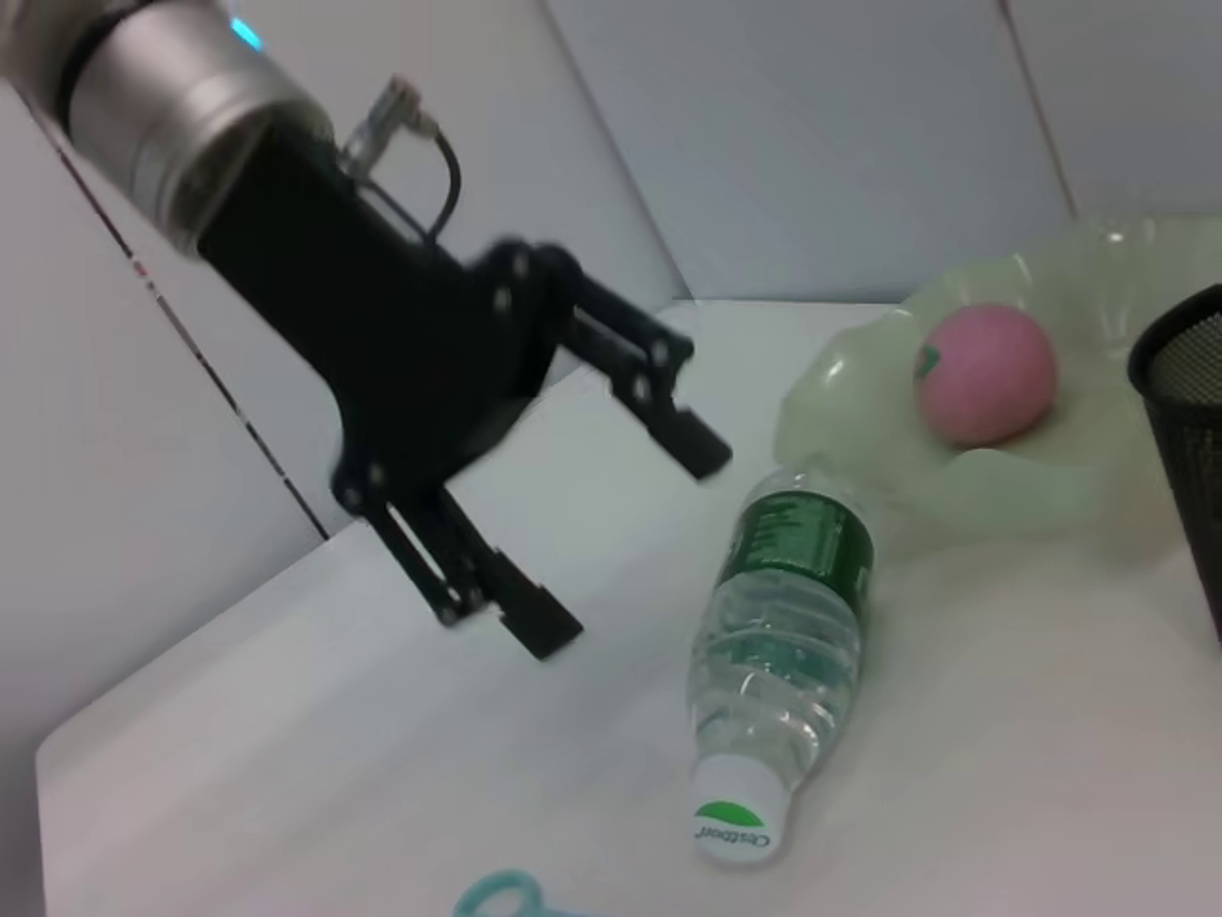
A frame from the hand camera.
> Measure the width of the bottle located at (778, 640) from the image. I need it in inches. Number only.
2.3
